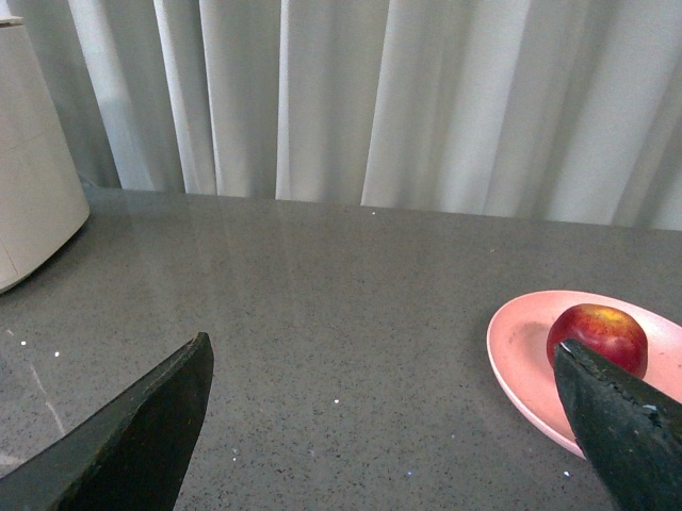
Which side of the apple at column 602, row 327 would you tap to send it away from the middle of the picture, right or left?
left
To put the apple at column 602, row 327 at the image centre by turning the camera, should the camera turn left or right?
right
